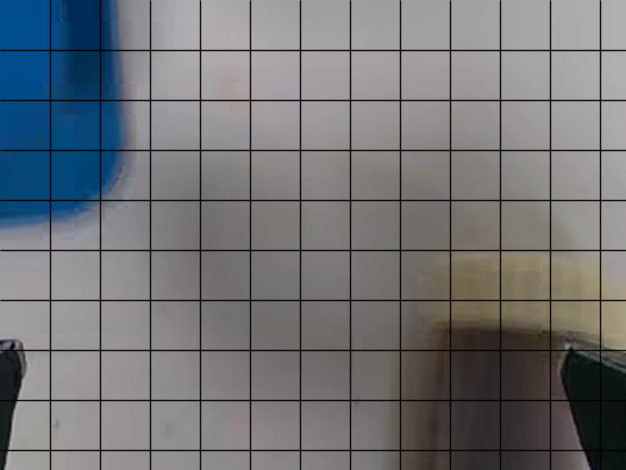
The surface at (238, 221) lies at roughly 16 cm from the camera.
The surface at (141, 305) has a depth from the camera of 16 cm.
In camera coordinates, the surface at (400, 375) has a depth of 16 cm.
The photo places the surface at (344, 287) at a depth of 16 cm.
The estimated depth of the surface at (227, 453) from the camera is 15 cm.
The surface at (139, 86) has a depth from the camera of 17 cm.
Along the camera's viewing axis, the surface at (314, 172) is 17 cm out.
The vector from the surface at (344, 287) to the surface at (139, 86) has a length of 6 cm.
